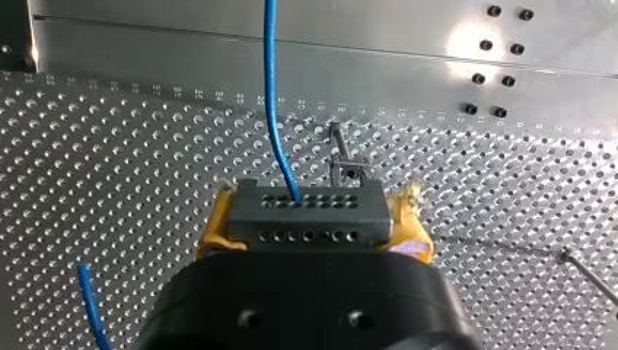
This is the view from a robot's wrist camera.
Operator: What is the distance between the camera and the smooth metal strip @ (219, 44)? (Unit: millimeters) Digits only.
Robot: 406
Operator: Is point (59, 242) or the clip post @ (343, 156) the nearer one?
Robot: clip post @ (343, 156)
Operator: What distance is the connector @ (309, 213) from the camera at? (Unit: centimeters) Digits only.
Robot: 11.5
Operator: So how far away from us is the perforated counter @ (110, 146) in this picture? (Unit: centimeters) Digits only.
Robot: 44.0
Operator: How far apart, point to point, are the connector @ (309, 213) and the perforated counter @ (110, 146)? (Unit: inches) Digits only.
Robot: 15.1
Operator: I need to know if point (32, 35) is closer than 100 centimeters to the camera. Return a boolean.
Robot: True
